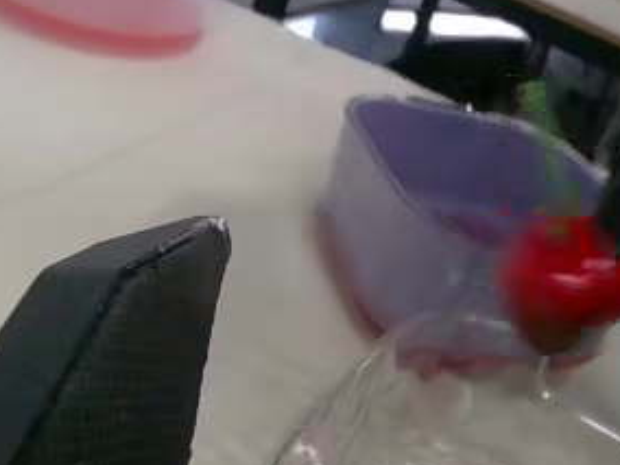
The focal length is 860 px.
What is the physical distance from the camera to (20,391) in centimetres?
6.6

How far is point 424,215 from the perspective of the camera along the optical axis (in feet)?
1.168

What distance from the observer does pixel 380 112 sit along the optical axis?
0.474 meters

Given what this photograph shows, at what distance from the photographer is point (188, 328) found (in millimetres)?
91

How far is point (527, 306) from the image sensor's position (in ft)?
0.590

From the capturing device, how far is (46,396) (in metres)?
0.065

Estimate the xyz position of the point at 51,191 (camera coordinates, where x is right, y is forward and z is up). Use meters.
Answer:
(-0.120, 0.432, 0.020)

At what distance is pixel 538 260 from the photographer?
179mm

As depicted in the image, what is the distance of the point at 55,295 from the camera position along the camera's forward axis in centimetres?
7.7

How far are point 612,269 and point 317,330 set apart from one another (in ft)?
0.727

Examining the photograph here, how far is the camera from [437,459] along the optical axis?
1.103ft

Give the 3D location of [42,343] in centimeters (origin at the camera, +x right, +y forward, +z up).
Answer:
(-2.0, 7.1, -0.9)

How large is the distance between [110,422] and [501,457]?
29.9cm

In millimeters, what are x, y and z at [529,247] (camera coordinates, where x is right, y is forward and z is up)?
(48, 182, -4)
